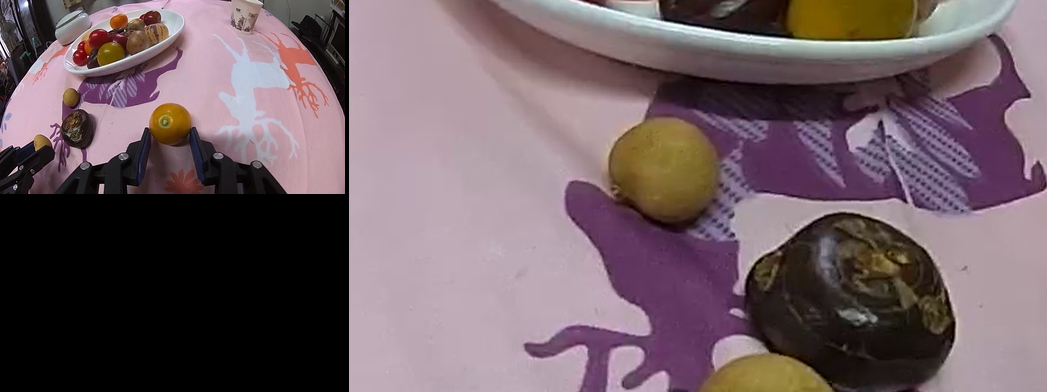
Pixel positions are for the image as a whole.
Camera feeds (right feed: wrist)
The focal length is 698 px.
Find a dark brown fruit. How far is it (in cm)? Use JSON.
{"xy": [850, 302], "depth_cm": 14.8}
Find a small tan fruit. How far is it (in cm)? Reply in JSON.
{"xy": [664, 168], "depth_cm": 17.1}
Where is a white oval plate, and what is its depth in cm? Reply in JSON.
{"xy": [948, 47], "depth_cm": 21.5}
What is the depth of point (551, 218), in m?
0.175
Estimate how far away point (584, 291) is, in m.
0.164
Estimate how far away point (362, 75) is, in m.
0.194
